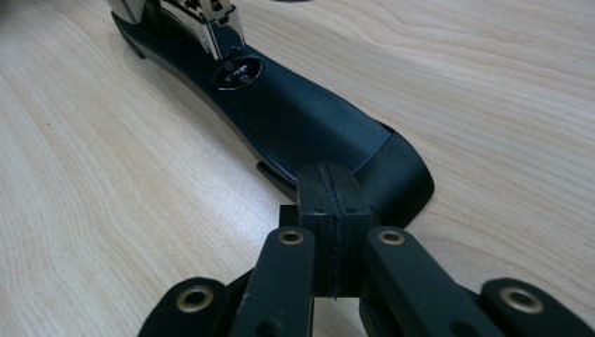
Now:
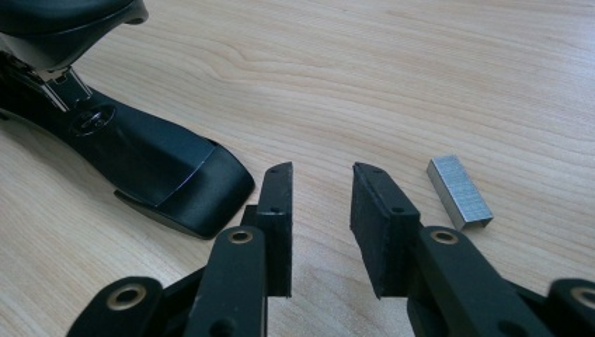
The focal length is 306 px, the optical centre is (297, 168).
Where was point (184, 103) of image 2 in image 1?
[332, 67]
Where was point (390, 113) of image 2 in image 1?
out of view
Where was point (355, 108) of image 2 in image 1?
[567, 102]
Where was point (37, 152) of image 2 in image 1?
[170, 102]
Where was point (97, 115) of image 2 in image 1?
[242, 69]
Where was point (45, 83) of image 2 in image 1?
[207, 23]
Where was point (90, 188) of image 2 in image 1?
[231, 153]
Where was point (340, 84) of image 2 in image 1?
[538, 67]
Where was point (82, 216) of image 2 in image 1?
[224, 185]
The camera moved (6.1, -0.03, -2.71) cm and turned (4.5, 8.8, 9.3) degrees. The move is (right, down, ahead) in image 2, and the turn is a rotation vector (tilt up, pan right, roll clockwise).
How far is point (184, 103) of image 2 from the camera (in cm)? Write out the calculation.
Match in image 1: (332, 67)
Lens distortion: small
Without the rotation = (332, 67) rotated by (-4.5, -8.8, -9.3) degrees = (270, 93)
Parallax in x = 270 - 184 = 86 px
Pixels from centre = 270 - 297 = -27 px
Depth = (focal length × move right - pixels from centre × move ahead) / parallax = (306 × 6.1 - (-27) × (-2.71)) / 86 = (1866.6 - 73.17) / 86 = 1793.43 / 86 = 20.9 cm
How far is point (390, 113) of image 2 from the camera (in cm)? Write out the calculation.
Match in image 1: out of view, so can't triangulate
Depth ≈ 18.3 cm
